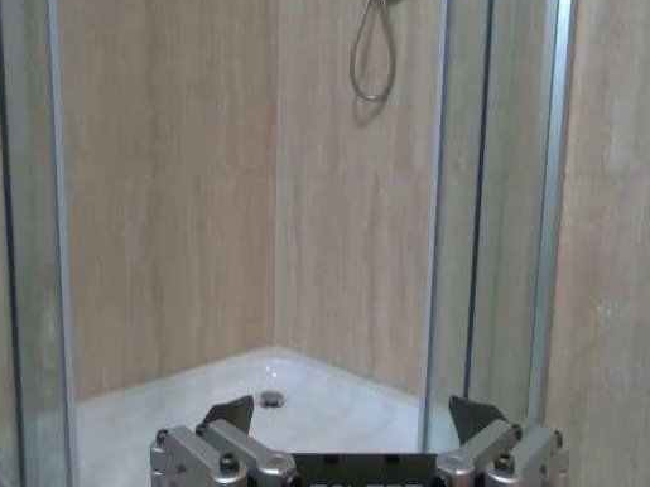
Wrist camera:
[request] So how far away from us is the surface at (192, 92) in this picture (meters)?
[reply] 1.202 meters
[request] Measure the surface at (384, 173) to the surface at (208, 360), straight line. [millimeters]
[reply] 678 millimeters
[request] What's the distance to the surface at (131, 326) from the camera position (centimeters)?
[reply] 108.9 centimeters
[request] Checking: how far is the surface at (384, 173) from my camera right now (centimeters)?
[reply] 116.7 centimeters
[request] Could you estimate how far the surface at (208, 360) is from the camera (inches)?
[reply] 49.9 inches
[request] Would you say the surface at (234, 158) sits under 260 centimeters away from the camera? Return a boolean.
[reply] true
